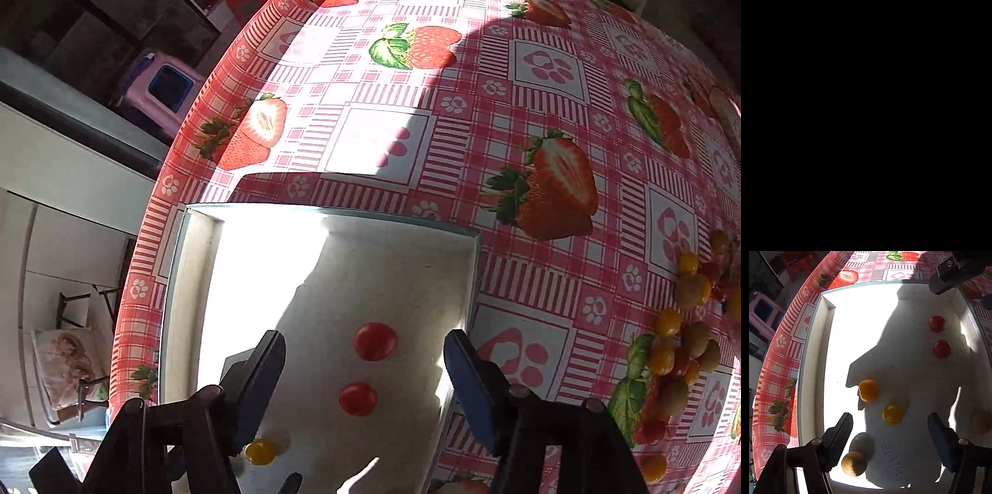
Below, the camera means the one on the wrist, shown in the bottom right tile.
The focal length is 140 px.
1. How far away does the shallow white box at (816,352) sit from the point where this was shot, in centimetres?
16.8
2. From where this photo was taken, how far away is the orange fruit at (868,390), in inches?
5.1
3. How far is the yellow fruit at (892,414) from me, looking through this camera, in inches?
4.7
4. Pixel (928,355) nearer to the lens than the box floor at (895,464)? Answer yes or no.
no
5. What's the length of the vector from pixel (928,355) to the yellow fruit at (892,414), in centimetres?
8.0
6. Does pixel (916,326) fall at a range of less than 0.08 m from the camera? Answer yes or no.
no
